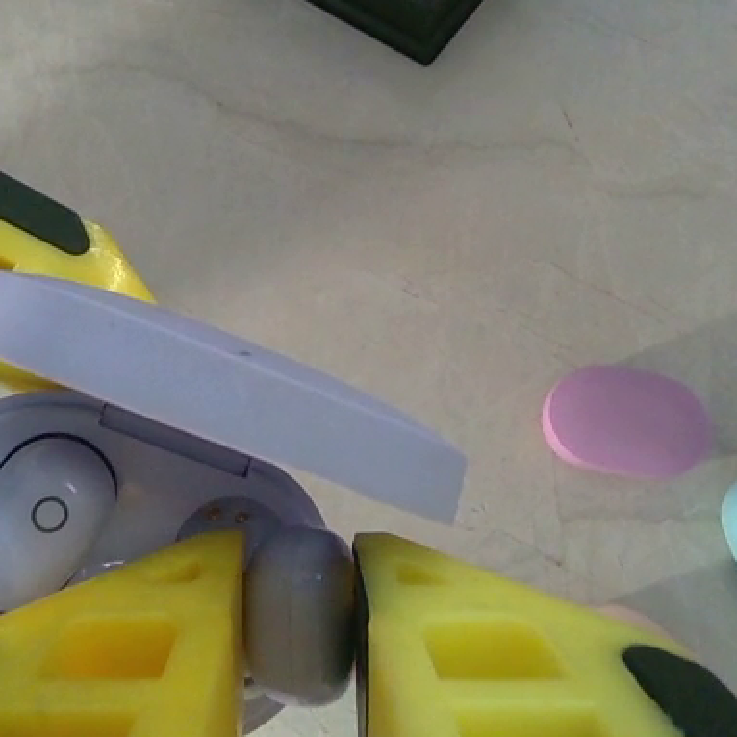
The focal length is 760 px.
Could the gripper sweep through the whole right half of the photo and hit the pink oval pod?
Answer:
yes
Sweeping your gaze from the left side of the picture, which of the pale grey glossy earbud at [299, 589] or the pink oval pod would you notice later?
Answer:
the pink oval pod
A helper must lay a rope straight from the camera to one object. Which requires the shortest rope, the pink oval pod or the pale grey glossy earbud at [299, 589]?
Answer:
the pale grey glossy earbud
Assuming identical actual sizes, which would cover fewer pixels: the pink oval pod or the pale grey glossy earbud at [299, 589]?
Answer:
the pink oval pod
